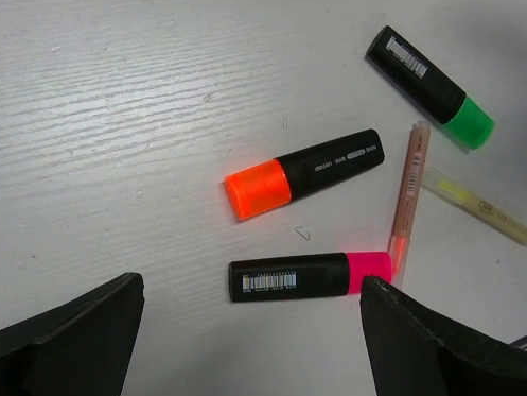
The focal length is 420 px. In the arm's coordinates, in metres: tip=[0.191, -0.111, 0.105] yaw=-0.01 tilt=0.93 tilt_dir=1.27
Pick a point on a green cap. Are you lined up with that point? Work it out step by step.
Green cap: at (471, 126)
Where the gripper would land if lowered vertically: (195, 264)
Gap right in the picture ≈ 0.187 m
Gap up in the picture ≈ 0.092 m
Picture right, in the arm's axes = (cos(yaw), sin(yaw)) = (cos(-0.01), sin(-0.01)) = (1.000, -0.010)
Picture up, in the arm's axes = (-sin(yaw), cos(yaw)) = (0.010, 1.000)
Move = gap right · picture right + gap up · picture up = 0.187 · (1.000, -0.010) + 0.092 · (0.010, 1.000) = (0.188, 0.090) m
Goal = tip + move = (0.191, -0.111) + (0.188, 0.090) = (0.379, -0.021) m
Distance to move = √(0.188² + 0.090²) = 0.208 m
Lined up (within 0.02 m)? 0.208 ≥ 0.02, so no
